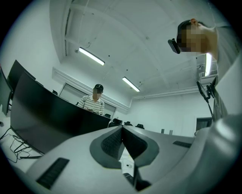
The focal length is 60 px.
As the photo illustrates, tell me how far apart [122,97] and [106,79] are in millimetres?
1591

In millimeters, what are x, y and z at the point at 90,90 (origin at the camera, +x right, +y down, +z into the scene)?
(-1636, -343, 2856)

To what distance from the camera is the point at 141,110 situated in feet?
11.49

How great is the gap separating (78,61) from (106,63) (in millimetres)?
1850

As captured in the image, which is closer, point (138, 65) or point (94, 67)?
point (138, 65)

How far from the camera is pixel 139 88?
3.71 meters

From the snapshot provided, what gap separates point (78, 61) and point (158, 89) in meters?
5.08

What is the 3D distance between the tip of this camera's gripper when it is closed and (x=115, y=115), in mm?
3911

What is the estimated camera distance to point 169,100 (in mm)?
2417

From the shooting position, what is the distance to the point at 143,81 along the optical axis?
301.7 cm

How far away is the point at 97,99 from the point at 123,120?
3520mm

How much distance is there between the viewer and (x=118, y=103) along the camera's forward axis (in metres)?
3.51

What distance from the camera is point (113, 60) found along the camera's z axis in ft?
7.79

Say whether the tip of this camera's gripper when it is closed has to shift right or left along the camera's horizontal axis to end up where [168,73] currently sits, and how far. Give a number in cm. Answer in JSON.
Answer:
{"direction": "right", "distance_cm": 202.1}

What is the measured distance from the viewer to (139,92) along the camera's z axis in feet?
13.01

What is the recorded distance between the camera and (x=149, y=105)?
3167 mm

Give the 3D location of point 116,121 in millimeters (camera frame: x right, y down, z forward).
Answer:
(-167, 794, 1805)

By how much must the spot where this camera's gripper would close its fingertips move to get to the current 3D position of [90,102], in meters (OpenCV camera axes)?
(-0.569, 0.044, 0.843)

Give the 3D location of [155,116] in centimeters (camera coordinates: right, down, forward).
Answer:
(179.8, 100.8, 262.2)

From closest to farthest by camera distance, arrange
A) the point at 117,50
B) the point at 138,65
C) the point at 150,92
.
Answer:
the point at 117,50
the point at 138,65
the point at 150,92

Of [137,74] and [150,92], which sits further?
[150,92]

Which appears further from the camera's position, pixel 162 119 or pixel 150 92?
pixel 150 92

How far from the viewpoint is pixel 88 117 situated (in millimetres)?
236

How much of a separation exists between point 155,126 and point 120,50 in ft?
12.28

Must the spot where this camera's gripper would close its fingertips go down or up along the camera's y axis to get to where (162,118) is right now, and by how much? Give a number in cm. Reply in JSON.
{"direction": "down", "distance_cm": 100.4}

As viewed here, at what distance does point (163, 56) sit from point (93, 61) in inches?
126.51

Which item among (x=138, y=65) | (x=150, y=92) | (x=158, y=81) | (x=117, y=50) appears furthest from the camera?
(x=150, y=92)
